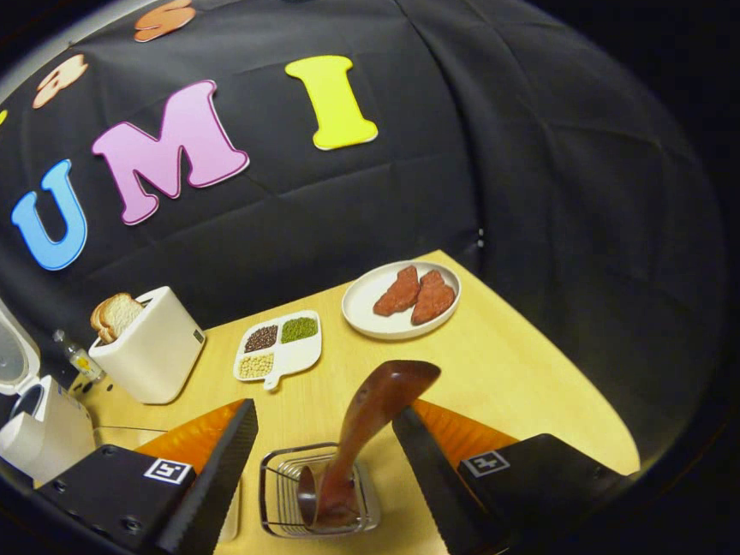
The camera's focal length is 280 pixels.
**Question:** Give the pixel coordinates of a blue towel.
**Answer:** I can't find the blue towel in this picture.

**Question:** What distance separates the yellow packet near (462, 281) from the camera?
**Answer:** No yellow packet in view, so I can't say.

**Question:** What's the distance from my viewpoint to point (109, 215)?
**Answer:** 40.9 cm.

